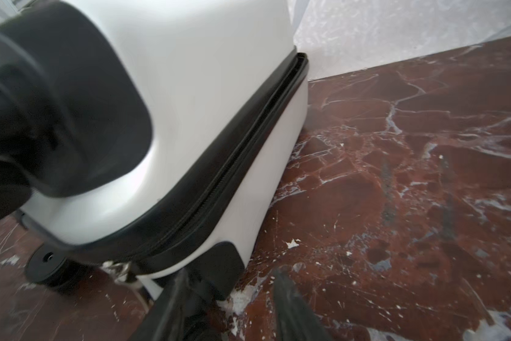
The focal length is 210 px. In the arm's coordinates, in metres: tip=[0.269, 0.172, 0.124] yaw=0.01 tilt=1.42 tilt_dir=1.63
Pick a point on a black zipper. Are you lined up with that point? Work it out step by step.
Black zipper: at (227, 168)
Spot straight below the gripper: below the image
Offset right in the image ≈ 0.003 m
Offset up in the image ≈ 0.075 m
Image right, in the arm's axes = (cos(yaw), sin(yaw)) = (cos(0.01), sin(0.01)) = (1.000, 0.010)
Image up, in the arm's axes = (-sin(yaw), cos(yaw)) = (-0.010, 1.000)
Move = offset right * image right + offset up * image up = 0.003 * (1.000, 0.010) + 0.075 * (-0.010, 1.000) = (0.002, 0.075) m
New position = tip + move = (0.269, 0.172) + (0.002, 0.075) = (0.271, 0.247) m
Length of the move = sqrt(0.002^2 + 0.075^2) = 0.075 m
Lined up (within 0.02 m)? 0.075 >= 0.02, so no
